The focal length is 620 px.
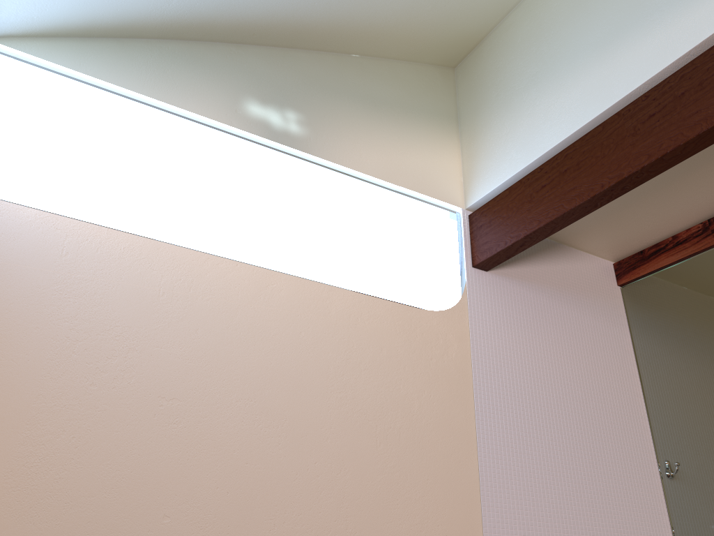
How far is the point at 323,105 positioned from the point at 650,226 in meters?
1.71

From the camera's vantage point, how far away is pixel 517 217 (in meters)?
2.63

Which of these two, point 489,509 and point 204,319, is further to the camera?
point 489,509

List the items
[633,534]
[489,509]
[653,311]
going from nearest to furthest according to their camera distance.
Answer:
[489,509] < [633,534] < [653,311]

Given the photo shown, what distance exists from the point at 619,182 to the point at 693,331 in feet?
3.64

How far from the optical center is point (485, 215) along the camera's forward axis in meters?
2.83

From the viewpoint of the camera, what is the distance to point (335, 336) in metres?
2.28

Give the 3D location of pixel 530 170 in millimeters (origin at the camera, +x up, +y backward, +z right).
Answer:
(530, -2686, 756)

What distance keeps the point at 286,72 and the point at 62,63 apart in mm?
952

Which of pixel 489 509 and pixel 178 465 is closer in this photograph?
pixel 178 465

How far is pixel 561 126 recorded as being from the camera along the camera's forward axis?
2531 millimetres

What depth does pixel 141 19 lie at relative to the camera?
236cm

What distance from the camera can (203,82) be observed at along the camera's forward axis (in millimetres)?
2514

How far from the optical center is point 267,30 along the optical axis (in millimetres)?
2704

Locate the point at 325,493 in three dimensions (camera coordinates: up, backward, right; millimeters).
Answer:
(-654, -2019, -104)

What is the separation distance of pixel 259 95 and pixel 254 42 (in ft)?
0.96

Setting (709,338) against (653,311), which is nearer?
(709,338)

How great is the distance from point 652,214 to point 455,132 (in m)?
1.04

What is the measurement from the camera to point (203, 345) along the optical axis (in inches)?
79.0

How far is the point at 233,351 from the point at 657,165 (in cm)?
156

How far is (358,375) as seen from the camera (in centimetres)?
226

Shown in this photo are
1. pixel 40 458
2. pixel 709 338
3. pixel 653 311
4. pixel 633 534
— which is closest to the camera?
pixel 40 458

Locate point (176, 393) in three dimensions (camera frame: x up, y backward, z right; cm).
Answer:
(-31, -190, -55)
